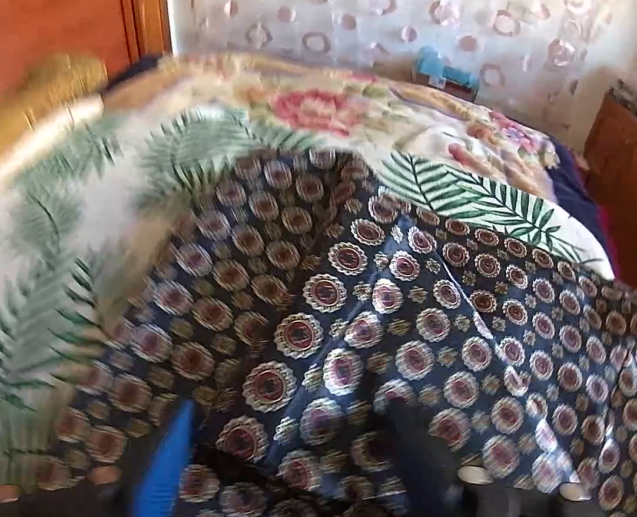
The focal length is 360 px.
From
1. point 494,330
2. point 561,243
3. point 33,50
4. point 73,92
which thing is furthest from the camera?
point 33,50

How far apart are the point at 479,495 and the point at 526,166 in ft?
3.27

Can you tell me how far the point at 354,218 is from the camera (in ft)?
0.60

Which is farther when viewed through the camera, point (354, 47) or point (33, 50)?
point (354, 47)

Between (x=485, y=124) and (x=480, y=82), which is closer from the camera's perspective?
(x=485, y=124)

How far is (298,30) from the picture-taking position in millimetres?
1663

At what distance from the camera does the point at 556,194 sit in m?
0.78

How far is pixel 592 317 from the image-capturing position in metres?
0.18

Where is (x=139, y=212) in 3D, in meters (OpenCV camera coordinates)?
(-0.129, -0.037, 0.245)

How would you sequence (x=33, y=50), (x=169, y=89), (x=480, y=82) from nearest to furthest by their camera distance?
(x=33, y=50) < (x=169, y=89) < (x=480, y=82)

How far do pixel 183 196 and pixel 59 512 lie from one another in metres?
0.23

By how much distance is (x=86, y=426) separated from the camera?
125mm

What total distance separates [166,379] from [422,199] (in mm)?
211

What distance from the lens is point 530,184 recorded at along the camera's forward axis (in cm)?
79.1

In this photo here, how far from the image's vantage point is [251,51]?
5.919 ft

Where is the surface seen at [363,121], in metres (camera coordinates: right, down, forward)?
(0.120, -0.359, 0.908)

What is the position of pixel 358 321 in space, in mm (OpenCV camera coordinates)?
(16, 25, 146)

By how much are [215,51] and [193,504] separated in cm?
224.7

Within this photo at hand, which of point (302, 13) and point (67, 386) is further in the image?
point (302, 13)

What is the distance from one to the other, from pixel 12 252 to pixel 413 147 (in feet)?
2.67

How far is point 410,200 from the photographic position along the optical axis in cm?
26.4

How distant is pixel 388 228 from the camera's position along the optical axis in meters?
0.18
